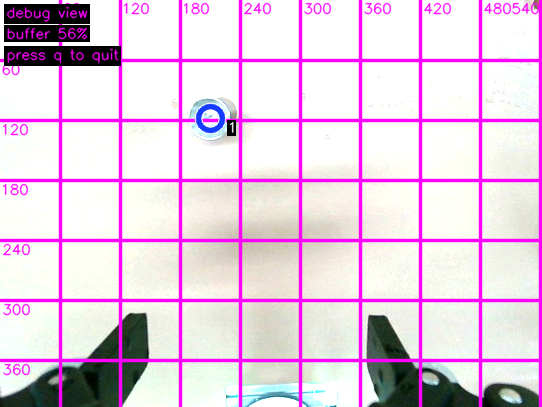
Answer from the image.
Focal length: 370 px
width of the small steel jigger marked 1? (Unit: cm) 5 cm
